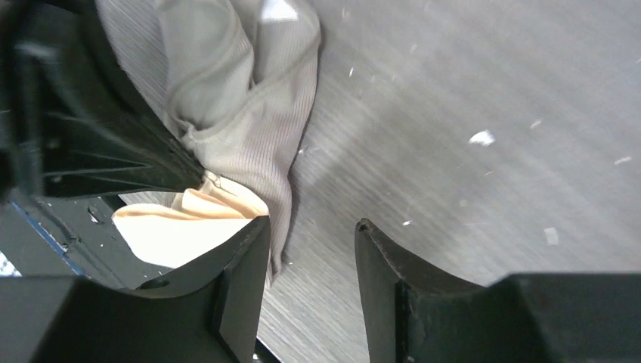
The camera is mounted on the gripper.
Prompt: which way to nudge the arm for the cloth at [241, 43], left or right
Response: Left, as far as I can tell.

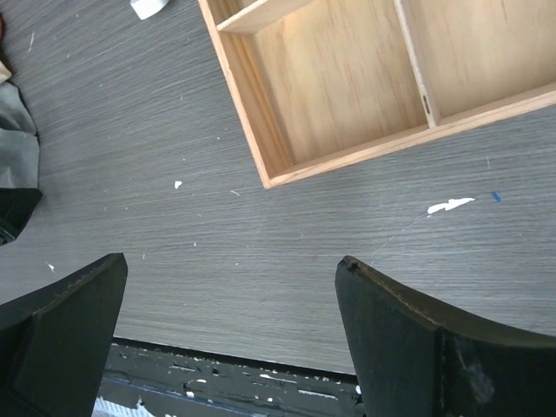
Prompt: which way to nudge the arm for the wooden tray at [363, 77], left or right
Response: Right, as far as I can tell.

